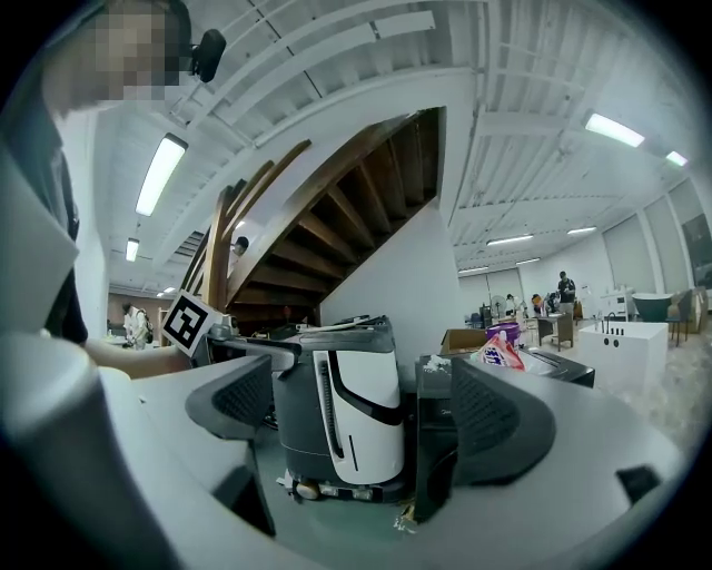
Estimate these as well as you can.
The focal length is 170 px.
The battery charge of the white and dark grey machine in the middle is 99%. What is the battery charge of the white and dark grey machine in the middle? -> The machine's battery charge is 99%.
Identify whichever of the spot at pixel x=278, y=281 and the spot at pixel x=365, y=276 lies farther from the camera. -> the spot at pixel x=365, y=276
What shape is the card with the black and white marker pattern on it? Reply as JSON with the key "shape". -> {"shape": "square"}
Give the depth of the wooden staircase located at x=324, y=224 relative to the camera. -> 1.33 metres
Depth of the spot at pixel x=386, y=306 from the viewer? -> 1.92 metres
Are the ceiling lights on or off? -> They are on.
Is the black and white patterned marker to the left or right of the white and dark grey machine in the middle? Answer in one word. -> Left
What's the z-distance of the spot at pixel x=443, y=324 from the camera? -> 1.74 metres
